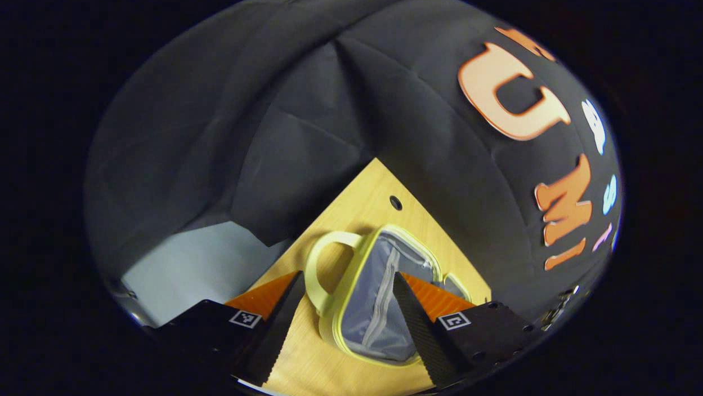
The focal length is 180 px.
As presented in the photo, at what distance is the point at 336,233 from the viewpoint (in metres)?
0.266

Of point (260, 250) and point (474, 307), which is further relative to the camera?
point (260, 250)

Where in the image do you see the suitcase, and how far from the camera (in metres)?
(379, 286), 0.266 metres

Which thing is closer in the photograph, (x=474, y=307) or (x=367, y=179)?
(x=474, y=307)

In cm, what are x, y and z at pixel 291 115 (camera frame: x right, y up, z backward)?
(-18.3, 28.8, -48.1)

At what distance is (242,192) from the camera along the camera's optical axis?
0.622 m

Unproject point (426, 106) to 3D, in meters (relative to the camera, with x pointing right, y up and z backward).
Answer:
(0.211, 0.292, -0.412)

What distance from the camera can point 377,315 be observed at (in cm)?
22.4

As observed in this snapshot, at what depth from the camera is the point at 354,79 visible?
43.9 centimetres

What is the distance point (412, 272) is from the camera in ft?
1.109

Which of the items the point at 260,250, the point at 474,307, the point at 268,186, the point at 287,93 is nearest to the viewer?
the point at 474,307

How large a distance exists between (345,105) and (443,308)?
0.596m

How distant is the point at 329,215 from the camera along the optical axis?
0.349 metres

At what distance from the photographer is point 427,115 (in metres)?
0.431

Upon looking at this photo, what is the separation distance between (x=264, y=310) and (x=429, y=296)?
0.103m

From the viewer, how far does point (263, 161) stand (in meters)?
0.563

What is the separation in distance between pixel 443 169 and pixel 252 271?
976mm
